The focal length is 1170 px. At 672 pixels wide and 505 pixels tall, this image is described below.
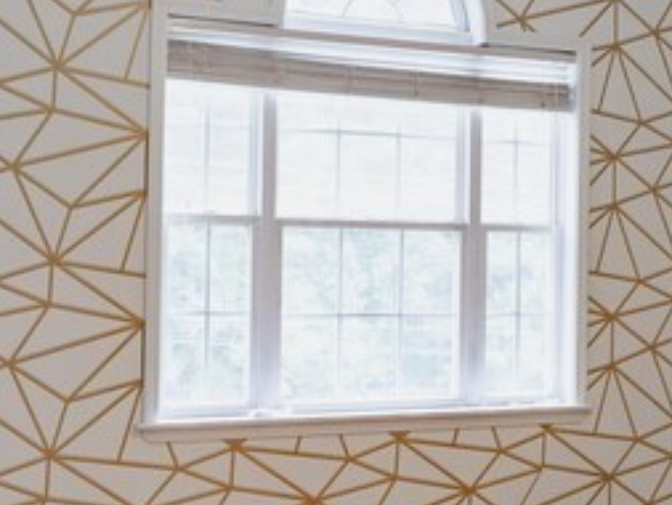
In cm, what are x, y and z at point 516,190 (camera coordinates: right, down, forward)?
(77, -27, 503)

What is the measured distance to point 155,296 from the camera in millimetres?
4259

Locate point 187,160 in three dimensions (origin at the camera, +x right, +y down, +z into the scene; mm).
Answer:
(-565, -348, 4424)

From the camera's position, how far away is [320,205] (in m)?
4.64

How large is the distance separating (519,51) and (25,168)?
2.10m

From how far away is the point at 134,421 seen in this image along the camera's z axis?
423 centimetres

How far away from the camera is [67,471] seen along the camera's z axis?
4.15 m

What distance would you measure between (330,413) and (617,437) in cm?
136

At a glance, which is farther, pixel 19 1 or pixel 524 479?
pixel 524 479

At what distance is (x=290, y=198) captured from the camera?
15.1ft

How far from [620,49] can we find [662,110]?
35 centimetres

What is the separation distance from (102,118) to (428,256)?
1482 mm

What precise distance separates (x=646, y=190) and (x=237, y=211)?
1.88 meters

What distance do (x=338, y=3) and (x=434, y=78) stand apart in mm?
492

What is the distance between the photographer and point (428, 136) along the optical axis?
4.85m

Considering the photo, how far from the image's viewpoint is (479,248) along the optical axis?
16.1 feet

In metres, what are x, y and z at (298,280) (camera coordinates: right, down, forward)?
(-0.15, 0.11, 4.60)

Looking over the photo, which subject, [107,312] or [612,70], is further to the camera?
[612,70]

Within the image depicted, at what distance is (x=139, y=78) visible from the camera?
425 cm

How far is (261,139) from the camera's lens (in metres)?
4.52
